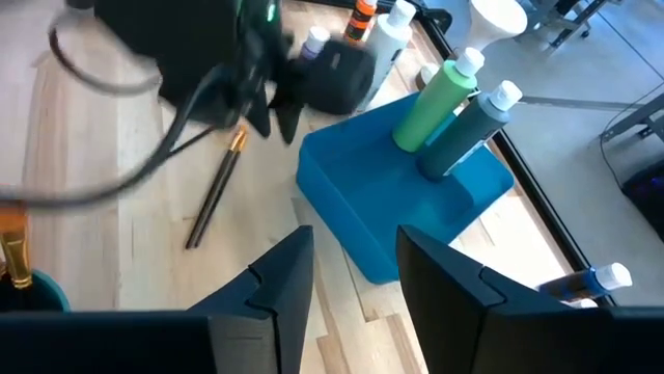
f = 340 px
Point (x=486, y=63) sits 260.6 centimetres from the camera.
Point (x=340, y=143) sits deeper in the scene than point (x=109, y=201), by 11.2 centimetres.
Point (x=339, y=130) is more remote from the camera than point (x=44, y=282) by 23.0 centimetres.
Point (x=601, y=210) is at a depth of 212.3 centimetres.
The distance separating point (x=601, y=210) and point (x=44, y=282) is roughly 270.6 centimetres.
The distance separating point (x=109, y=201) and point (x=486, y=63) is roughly 285.0 centimetres.
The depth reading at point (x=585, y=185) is 221.0 centimetres.
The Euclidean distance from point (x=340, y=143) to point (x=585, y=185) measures 243.9 centimetres.
